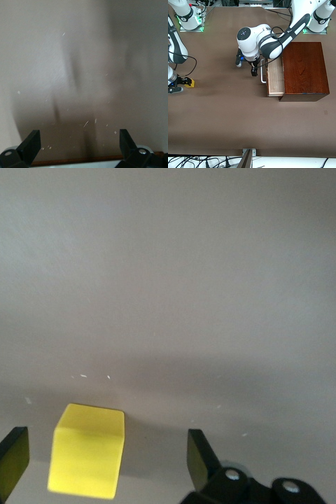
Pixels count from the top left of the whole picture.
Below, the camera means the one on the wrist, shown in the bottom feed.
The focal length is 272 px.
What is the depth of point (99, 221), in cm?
21.9
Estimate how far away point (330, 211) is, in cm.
21.6
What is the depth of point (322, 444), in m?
0.24
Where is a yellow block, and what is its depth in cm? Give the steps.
Position in the image: (87, 460)
Edges: (52, 446), (122, 456)
Size in the image = √((122 − 52)² + (456 − 446)²) = 71 px
Real size ≈ 5.1 cm
Distance = focal length × real size ÷ size in the image = 272 × 5.1 ÷ 71 = 19.5 cm
